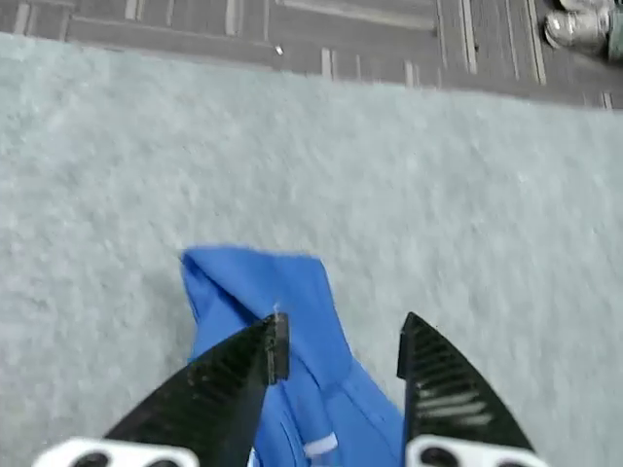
camera to the surface at (494, 35) distance pls
(Unit: mm) Just the number. 1000
What's the camera depth reading for the surface at (464, 254), in mm? Just the number. 296
What's the depth of the surface at (324, 152) in this frame, in mm? Just the number. 284
What's the depth to the surface at (458, 338), in mm? Just the number. 286
